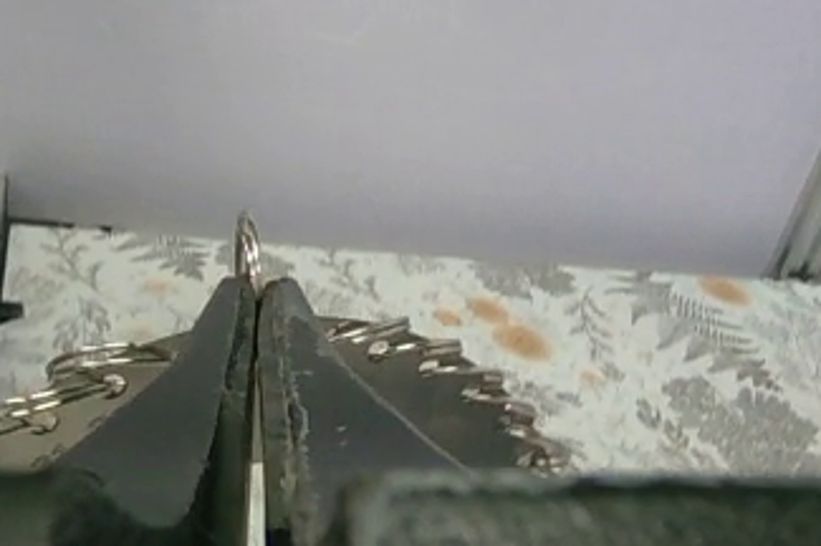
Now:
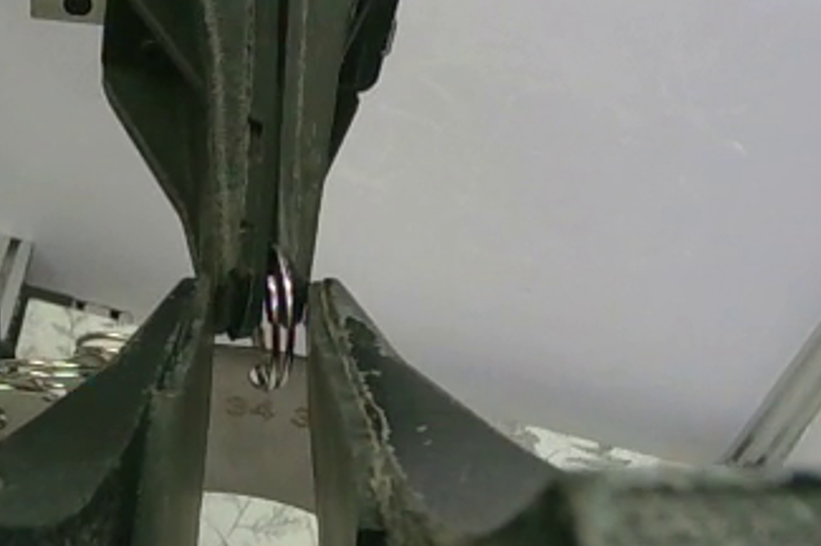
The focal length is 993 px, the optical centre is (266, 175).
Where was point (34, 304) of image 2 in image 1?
[17, 229]
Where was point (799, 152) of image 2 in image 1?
out of view
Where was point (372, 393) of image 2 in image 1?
on the gripper
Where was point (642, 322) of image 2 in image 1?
[657, 141]
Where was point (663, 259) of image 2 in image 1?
[666, 69]
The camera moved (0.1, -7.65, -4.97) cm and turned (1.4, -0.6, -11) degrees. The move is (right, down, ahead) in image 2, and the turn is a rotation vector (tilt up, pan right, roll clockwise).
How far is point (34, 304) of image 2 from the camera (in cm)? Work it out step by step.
Match in image 1: (17, 229)
Lens distortion: small
Without the rotation = (17, 229) rotated by (-1.4, 0.6, 11) degrees = (20, 206)
Shift in y = 206 − 304 = -98 px
Pixels from centre = 206 − 175 = 31 px
Depth = (focal length × move down − pixels from centre × move ahead) ÷ shift = (993 × (-7.65) − 31 × (-4.97)) ÷ (-98) = (-7596.45 − (-154.07)) ÷ (-98) = -7442.38 ÷ (-98) = 75.9 cm
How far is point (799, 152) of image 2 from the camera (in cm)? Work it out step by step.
Match in image 1: out of view, so can't triangulate
Estimated depth ≈ 82.9 cm
